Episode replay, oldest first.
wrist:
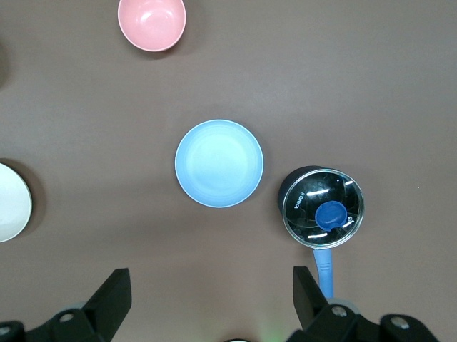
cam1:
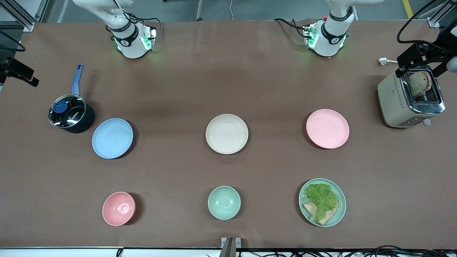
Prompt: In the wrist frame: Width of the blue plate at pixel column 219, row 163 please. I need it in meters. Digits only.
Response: 0.202

